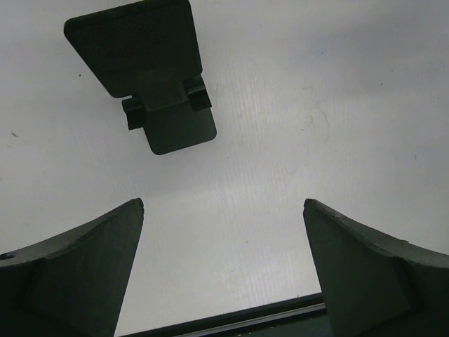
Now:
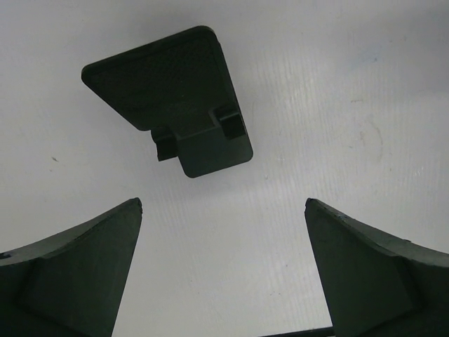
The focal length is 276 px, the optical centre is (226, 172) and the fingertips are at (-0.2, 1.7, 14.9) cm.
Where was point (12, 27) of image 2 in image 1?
out of view
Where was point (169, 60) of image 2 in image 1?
[147, 22]
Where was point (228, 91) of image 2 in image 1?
[197, 63]
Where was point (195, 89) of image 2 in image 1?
[169, 56]
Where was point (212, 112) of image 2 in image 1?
[181, 84]
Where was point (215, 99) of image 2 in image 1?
[185, 69]
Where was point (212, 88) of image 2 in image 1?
[184, 57]
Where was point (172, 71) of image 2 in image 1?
[149, 34]
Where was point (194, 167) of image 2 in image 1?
[161, 144]
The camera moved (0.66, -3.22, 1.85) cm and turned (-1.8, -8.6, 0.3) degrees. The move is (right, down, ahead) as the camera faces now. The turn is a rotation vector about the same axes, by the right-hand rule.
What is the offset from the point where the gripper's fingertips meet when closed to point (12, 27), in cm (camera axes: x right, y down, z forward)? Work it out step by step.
Match in image 1: out of view, so can't triangulate
Depth ≈ 23.7 cm
Right of the camera ≈ -18.6 cm
Down from the camera ≈ -12.6 cm
From the fingertips = (right, down, depth) − fingertips = (-18.6, -12.6, 23.7) − (-0.2, 1.7, 14.9) = (-18.4, -14.3, 8.8) cm
Between the fingers? no
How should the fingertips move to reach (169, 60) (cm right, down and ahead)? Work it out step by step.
Match in image 1: (147, 22)
Lens distortion: small
Corrected for the turn = (147, 22) rotated by (1.8, 8.6, -0.3) degrees = (189, 16)
Disparity in y = 16 − 60 = -44 px
Pixels from centre = 16 − 172 = -156 px
Depth = (focal length × move down − pixels from centre × move ahead) / disparity = (276 × (-3.22) − (-156) × 1.85) / (-44) = (-888.72 − (-288.6)) / (-44) = -600.12 / (-44) = 13.6 cm
Right of the camera = (x − centre x) × depth / focal length = (169 − 226) × 13.6 / 276 = -2.8 cm
Down from the camera = (y − centre y) × depth / focal length = (60 − 172) × 13.6 / 276 = -5.5 cm
From the fingertips = (right, down, depth) − fingertips = (-2.8, -5.5, 13.6) − (-0.2, 1.7, 14.9) = (-2.6, -7.2, -1.3) cm
Between the fingers? no
